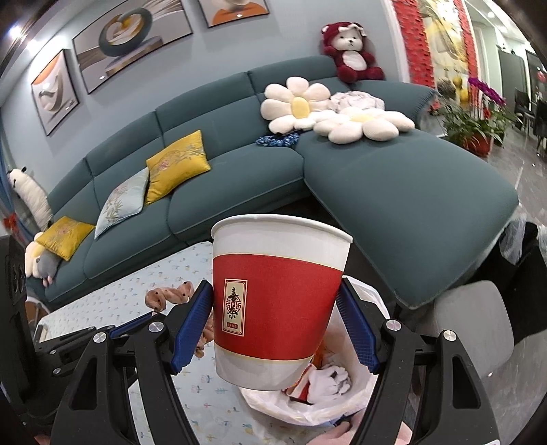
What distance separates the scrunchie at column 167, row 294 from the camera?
17 cm
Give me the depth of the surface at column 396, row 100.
99 cm
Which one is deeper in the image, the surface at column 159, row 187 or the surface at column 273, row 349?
the surface at column 159, row 187
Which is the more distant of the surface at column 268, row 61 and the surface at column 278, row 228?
the surface at column 268, row 61
